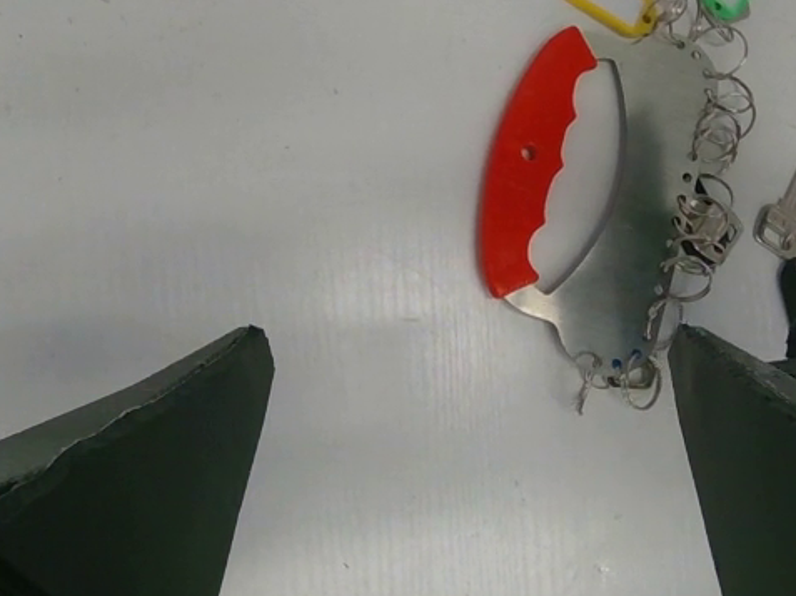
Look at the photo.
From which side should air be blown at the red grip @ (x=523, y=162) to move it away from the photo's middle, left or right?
Left.
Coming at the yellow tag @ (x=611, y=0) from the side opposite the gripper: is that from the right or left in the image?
Right.
